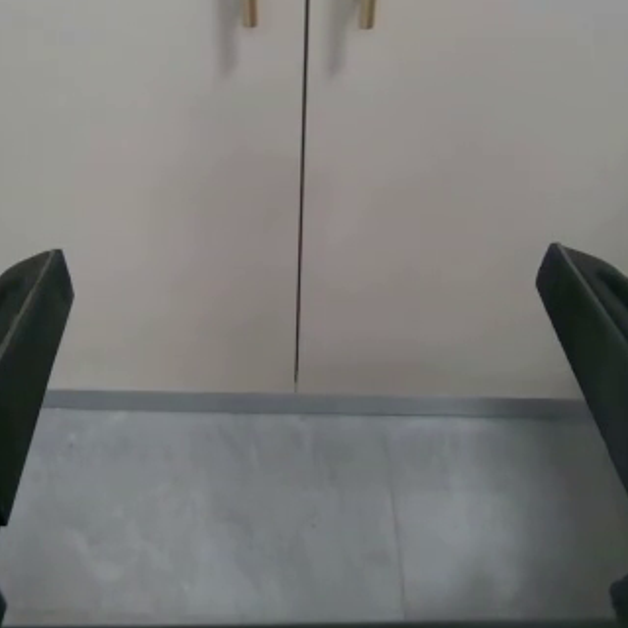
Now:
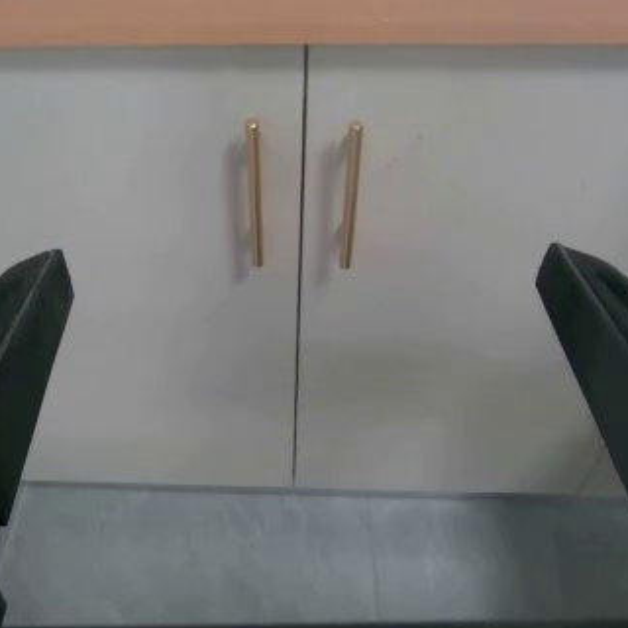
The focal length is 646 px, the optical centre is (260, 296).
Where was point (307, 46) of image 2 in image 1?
out of view
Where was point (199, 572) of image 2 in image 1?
[183, 494]
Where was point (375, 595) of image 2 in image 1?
[393, 521]
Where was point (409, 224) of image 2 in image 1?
out of view
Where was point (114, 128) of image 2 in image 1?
out of view
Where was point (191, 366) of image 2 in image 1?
[169, 208]
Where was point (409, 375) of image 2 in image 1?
[441, 221]
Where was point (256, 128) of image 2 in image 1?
out of view
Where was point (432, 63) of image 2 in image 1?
out of view
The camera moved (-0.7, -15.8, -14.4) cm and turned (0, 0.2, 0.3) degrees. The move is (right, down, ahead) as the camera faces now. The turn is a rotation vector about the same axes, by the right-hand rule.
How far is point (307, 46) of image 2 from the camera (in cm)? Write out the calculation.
Same point in image 1: out of view, so can't triangulate
Depth ≈ 45.9 cm
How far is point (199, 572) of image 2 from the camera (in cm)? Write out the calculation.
Same point in image 1: (183, 494)
Lens distortion: small
With the camera's turn undone = (183, 494) rotated by (0, -0.2, -0.3) degrees = (182, 494)
Parallax in y = 494 − 572 = -78 px
Pixels from centre = 494 − 296 = 198 px
Depth = (focal length × move down − pixels from centre × move ahead) / parallax = (646 × (-15.8) − 198 × (-14.4)) / (-78) = (-10206.8 − (-2851.2)) / (-78) = -7355.6 / (-78) = 94.3 cm
